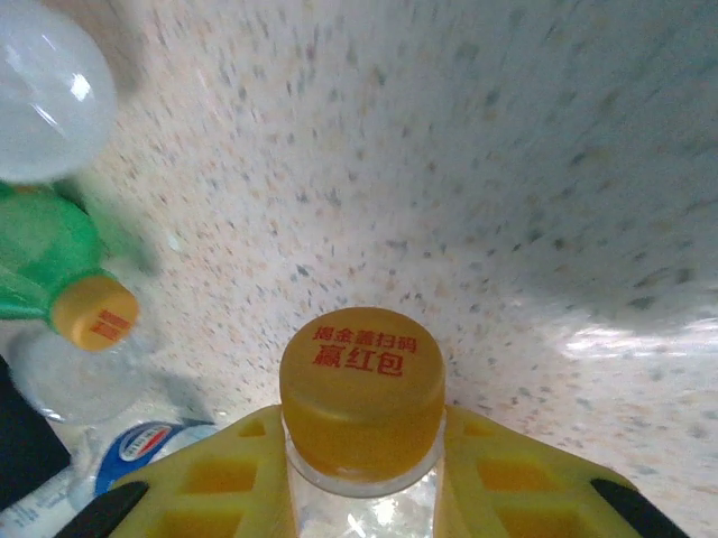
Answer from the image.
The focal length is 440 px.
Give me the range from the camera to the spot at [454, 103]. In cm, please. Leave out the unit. 9.7
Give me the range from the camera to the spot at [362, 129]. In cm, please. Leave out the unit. 11.3
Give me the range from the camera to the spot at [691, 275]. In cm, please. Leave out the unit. 8.6
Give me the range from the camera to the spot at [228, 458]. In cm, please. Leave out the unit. 7.1
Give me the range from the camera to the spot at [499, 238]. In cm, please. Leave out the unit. 10.5
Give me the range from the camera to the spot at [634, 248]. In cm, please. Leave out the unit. 9.0
